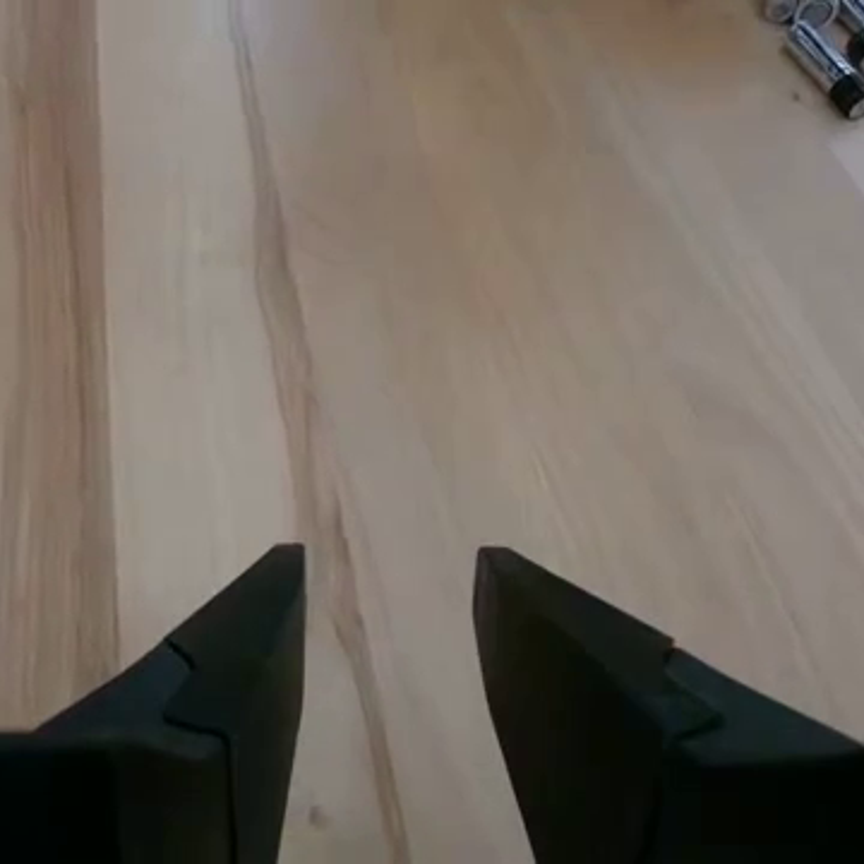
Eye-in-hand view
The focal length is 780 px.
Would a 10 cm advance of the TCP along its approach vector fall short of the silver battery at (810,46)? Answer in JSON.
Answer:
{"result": true}
